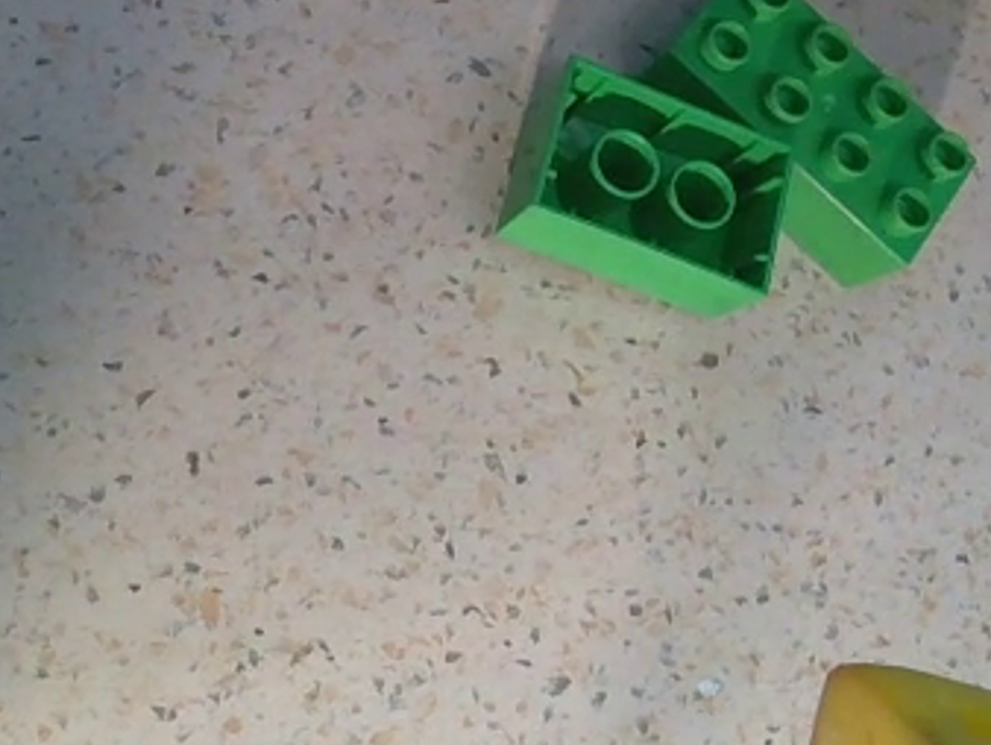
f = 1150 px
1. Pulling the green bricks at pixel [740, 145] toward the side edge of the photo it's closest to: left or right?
right
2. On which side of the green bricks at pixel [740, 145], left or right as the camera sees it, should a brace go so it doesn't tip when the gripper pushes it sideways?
right
